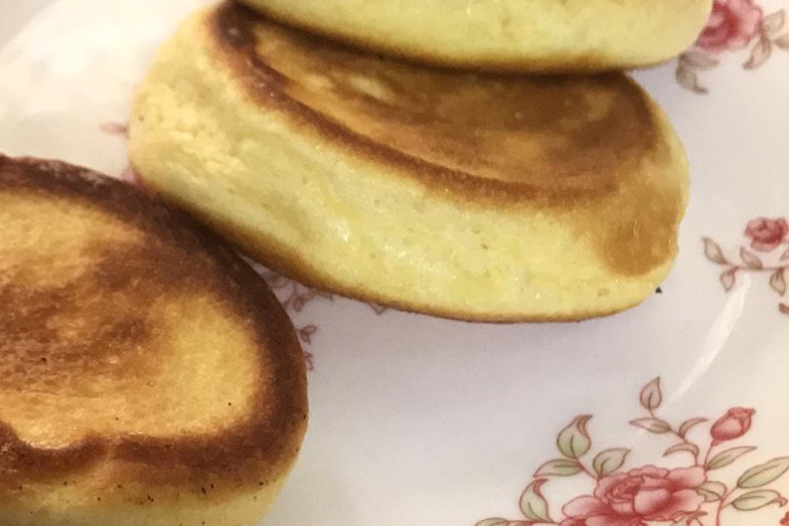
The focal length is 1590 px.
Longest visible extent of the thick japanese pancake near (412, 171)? 8.8 centimeters
